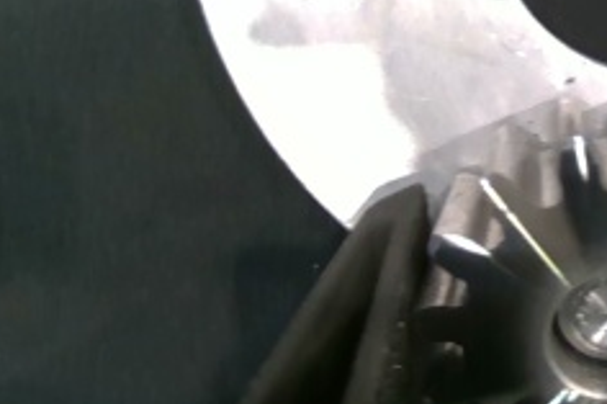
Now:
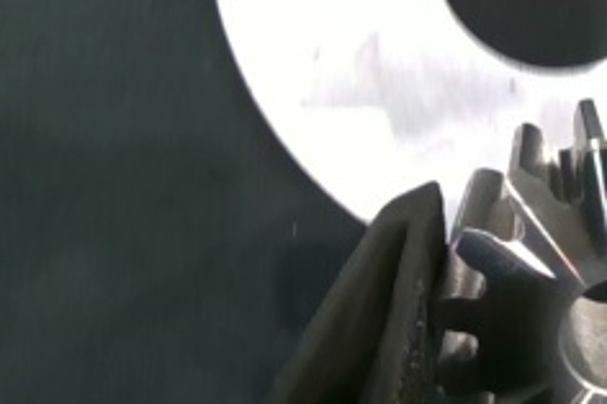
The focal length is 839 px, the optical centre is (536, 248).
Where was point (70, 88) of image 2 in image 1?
out of view
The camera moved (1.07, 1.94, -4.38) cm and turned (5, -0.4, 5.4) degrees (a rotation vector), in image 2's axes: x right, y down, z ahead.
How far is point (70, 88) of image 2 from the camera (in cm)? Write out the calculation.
Match in image 1: out of view, so can't triangulate
Estimated depth ≈ 17.9 cm
